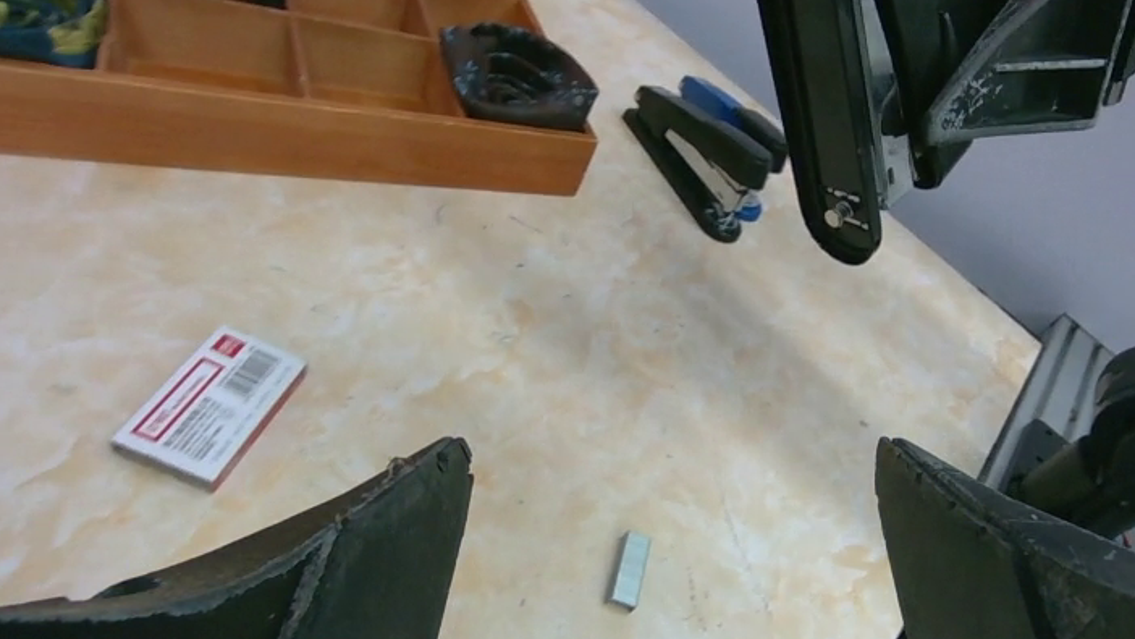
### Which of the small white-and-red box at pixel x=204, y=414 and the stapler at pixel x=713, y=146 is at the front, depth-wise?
The small white-and-red box, it seems.

